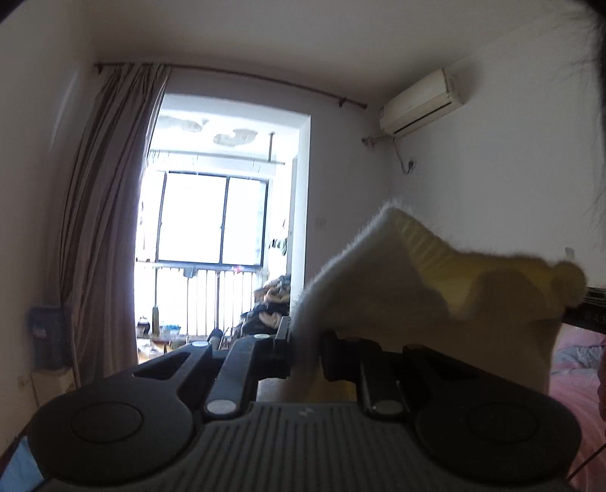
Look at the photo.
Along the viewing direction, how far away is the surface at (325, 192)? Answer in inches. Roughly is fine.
I'd say 84 inches.
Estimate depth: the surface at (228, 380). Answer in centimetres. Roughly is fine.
The depth is 7 centimetres.
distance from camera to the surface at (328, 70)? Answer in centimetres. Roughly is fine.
About 181 centimetres.
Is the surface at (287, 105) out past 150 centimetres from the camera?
Yes
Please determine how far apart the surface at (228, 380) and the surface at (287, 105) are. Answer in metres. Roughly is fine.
About 2.26 metres.
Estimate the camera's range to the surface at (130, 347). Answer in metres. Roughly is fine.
1.54 metres, roughly.
